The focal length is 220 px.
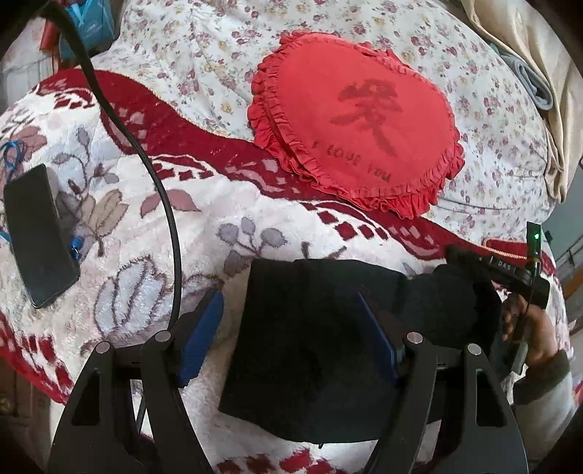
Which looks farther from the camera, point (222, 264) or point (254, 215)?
point (254, 215)

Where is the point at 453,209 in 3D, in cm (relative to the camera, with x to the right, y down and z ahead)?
(42.3, -7.5, 45.6)

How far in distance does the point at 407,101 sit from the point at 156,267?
0.426 meters

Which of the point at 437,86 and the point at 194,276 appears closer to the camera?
the point at 194,276

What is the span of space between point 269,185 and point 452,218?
0.489m

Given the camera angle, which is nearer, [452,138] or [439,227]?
[452,138]

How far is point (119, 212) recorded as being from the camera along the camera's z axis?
0.680 feet

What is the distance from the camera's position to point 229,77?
0.355 meters

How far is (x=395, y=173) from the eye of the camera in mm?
324

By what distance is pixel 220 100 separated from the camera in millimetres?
374

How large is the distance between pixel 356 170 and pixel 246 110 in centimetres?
24.9

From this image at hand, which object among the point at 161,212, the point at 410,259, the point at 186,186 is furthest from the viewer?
the point at 410,259

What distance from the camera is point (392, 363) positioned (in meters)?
0.064

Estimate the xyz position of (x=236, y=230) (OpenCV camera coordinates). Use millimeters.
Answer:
(-52, -8, 220)

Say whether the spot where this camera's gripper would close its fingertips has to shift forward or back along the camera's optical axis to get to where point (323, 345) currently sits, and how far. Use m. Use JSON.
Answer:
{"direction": "forward", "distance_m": 0.022}

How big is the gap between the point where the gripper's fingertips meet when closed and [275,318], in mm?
32

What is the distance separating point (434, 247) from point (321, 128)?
0.268m

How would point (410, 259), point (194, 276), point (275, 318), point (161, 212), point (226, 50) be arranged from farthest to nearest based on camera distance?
point (226, 50) > point (410, 259) > point (161, 212) > point (194, 276) > point (275, 318)

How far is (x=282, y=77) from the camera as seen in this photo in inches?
11.39

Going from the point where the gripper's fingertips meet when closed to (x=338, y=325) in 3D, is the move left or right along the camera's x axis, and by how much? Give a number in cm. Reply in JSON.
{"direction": "right", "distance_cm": 3.9}

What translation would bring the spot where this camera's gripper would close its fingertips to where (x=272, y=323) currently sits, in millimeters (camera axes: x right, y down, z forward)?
(-11, 25, 20)

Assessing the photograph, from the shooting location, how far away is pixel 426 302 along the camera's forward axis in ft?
0.674

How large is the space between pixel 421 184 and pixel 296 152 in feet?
0.744

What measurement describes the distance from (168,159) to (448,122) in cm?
49.9

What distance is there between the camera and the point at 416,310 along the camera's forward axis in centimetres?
19.8

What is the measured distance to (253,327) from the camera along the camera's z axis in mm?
150

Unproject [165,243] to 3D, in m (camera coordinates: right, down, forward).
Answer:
(-0.124, 0.004, 0.203)
